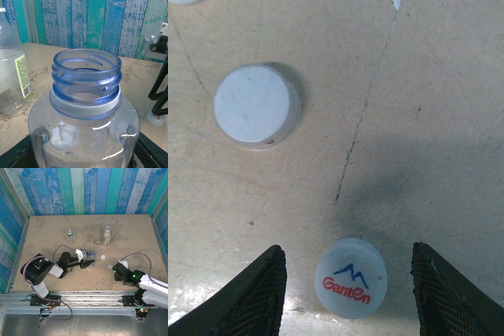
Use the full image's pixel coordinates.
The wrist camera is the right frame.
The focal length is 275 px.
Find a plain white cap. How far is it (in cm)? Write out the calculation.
Position in the image: (255, 105)
Edges: (213, 103), (290, 103)
Apparent size = 290 - 213 = 77 px
Real size ≈ 3.7 cm
Distance from the camera = focal length · real size / apparent size = 275 · 3.7 / 77 = 13.2 cm
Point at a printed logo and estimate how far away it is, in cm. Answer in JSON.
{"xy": [351, 278], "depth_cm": 11.4}
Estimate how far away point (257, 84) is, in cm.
12.7
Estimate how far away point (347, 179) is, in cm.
13.1
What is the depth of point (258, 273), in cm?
7.2
